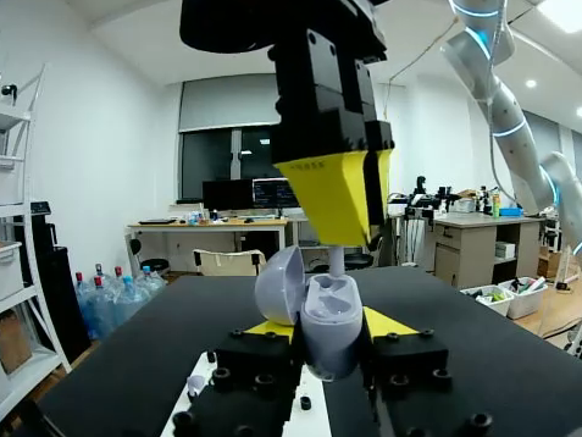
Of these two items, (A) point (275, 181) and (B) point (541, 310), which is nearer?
(B) point (541, 310)

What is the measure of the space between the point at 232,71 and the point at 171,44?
0.961m

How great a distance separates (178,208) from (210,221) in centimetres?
93.8

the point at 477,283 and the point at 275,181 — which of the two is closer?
the point at 477,283

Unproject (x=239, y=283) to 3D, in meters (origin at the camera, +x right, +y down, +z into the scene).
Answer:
(-0.133, 0.164, 0.630)

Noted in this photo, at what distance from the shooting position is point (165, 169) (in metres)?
2.977

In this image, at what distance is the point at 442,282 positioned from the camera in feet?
1.685

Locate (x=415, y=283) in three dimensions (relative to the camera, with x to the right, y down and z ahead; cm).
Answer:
(28.4, 15.5, 53.3)

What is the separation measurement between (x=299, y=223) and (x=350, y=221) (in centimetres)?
272.6

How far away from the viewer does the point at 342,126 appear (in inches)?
2.65

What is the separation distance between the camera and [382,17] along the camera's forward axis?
1.600 meters

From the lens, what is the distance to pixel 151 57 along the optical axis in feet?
6.710

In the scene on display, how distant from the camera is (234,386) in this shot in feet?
0.220

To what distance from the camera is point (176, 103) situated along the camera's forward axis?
294.1cm

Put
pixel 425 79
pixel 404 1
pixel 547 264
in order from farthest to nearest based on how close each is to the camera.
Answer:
pixel 425 79, pixel 547 264, pixel 404 1

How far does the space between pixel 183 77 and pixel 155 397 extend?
11.106 feet

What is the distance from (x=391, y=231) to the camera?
258.1 cm
